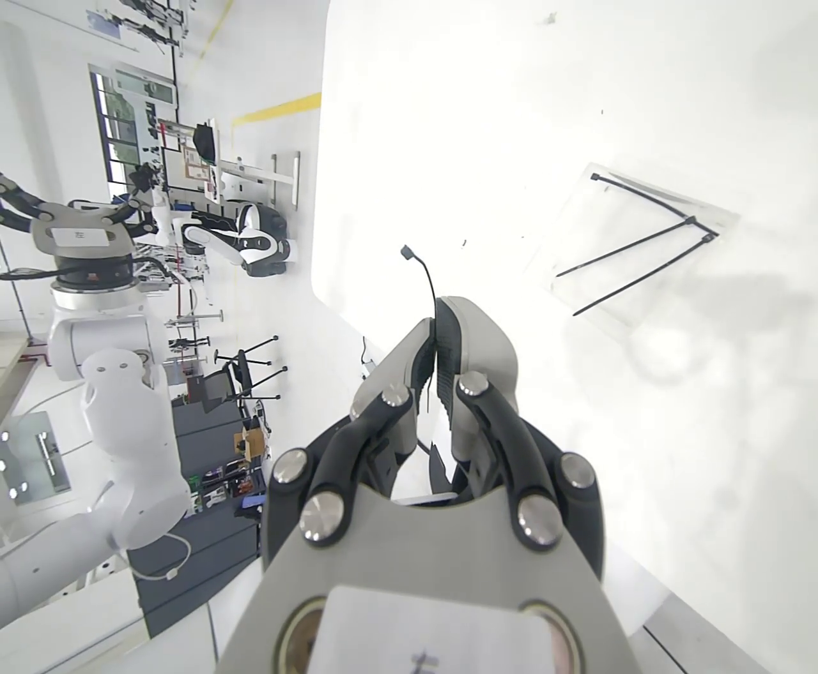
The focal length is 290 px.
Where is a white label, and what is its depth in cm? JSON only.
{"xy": [370, 632], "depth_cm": 4.3}
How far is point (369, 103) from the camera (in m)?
0.46
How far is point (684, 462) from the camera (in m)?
0.20
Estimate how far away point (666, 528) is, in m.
0.21
